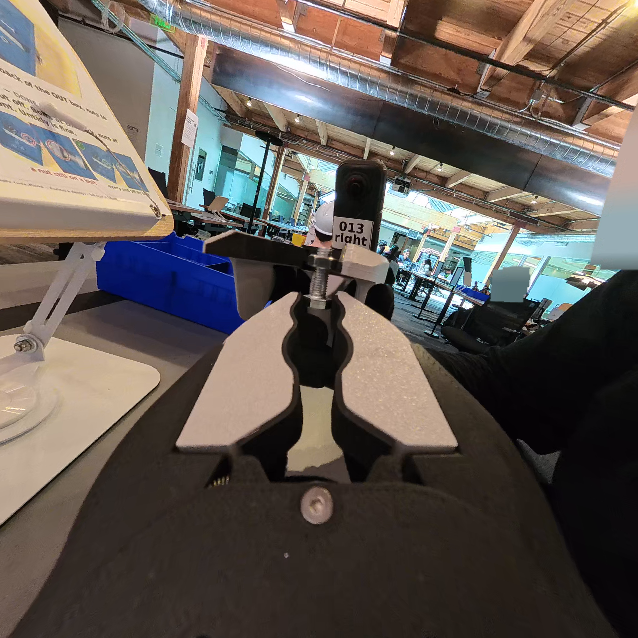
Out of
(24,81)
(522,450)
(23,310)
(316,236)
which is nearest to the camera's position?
(24,81)

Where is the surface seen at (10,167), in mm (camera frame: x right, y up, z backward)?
(-180, 88, -157)

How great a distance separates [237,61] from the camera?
3690 millimetres

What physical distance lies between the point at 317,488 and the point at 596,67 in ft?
15.94

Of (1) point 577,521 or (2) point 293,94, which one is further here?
(2) point 293,94

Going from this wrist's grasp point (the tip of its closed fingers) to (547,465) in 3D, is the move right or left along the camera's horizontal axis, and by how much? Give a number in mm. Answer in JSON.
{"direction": "right", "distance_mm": 328}

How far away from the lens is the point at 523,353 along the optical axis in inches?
13.99

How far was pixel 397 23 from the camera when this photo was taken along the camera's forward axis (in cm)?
265.2

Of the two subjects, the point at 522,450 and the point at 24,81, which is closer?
the point at 24,81

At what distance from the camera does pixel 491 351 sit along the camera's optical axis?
405 millimetres

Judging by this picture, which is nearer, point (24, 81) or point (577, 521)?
point (24, 81)

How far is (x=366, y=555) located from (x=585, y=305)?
40.9 centimetres

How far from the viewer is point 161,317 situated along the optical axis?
434mm

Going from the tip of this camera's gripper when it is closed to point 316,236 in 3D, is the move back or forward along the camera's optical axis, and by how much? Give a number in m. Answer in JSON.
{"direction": "forward", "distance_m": 1.712}

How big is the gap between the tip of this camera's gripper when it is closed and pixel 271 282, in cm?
7.1

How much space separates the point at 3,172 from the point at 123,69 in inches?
287.17

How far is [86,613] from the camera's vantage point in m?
0.04

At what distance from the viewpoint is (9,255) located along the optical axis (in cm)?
217.4

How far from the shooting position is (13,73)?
188mm

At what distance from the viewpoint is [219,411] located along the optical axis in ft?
0.23

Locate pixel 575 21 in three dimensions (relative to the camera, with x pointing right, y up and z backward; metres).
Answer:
(2.366, 2.746, -2.470)

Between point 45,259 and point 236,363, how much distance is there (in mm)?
3278

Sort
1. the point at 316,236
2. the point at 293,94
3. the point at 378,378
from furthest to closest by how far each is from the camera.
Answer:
the point at 293,94 > the point at 316,236 > the point at 378,378

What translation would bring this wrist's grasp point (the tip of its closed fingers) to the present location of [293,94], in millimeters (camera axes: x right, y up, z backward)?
(-354, 3119, -3584)

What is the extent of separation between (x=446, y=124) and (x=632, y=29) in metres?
1.61

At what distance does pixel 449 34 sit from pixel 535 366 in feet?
14.52

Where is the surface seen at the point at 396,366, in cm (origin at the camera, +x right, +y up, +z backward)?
(2.4, -1.5, -8.5)
